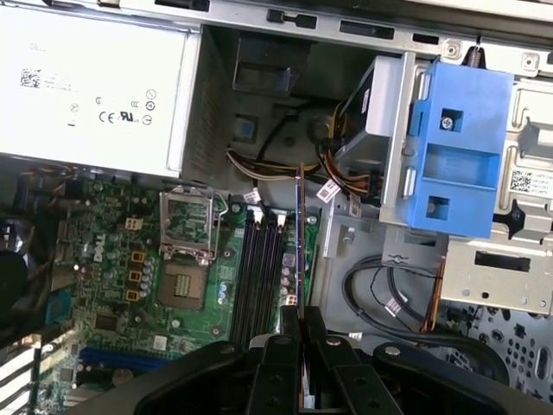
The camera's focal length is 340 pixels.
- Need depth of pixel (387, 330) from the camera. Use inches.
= 12.1
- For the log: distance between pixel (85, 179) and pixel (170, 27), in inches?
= 8.0
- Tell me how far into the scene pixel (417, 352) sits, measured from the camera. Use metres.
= 0.106
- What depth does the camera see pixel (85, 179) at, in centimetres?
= 32.1
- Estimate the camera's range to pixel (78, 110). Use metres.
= 0.178
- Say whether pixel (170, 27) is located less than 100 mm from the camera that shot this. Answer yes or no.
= No.
